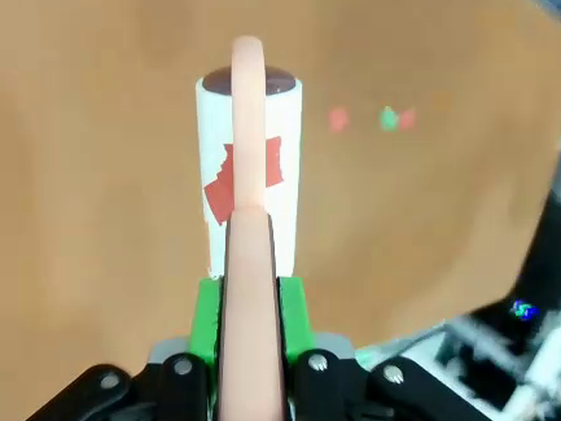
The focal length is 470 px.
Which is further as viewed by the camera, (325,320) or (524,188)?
(524,188)

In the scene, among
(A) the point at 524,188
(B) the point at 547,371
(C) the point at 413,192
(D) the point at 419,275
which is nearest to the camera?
(C) the point at 413,192

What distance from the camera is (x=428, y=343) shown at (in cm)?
101.8

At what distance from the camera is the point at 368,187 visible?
555mm

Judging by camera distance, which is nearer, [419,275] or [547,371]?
[419,275]

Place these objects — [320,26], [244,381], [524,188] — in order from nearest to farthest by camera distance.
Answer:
[244,381] < [320,26] < [524,188]

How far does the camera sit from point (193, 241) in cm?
45.0

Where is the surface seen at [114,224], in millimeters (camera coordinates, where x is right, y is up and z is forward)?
(-146, -14, 397)

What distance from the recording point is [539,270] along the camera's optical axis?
171.7 cm

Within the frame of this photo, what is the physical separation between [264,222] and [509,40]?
632mm

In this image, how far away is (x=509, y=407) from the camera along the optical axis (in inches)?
73.56

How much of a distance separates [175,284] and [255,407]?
37.8cm

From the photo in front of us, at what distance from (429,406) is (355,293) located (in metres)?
0.55

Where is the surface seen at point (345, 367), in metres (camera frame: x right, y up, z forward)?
(0.016, -0.038, 0.109)

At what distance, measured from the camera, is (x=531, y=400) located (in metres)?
1.93

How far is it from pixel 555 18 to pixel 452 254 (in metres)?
0.45

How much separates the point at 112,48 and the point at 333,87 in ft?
0.75

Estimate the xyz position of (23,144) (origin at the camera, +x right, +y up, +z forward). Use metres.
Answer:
(-0.198, 0.049, 0.324)

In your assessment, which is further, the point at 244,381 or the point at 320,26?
the point at 320,26

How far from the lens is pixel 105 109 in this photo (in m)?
0.35

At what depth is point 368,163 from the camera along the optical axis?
1.766 feet

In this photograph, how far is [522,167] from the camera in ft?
2.54

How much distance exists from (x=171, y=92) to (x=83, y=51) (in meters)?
0.08
